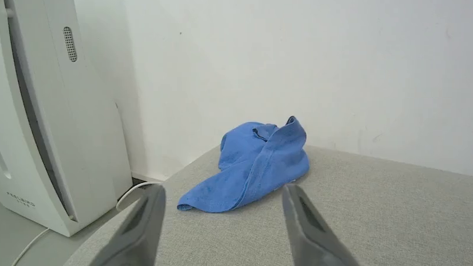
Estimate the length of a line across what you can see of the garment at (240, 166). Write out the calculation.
Real size ≈ 22.4 cm
Edge pixels: (180, 199), (305, 132)
Size in pixels = √((305 − 180)² + (199 − 132)²) = 142 px
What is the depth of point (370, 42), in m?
0.632
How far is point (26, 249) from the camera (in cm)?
88.8
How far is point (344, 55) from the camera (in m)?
0.667
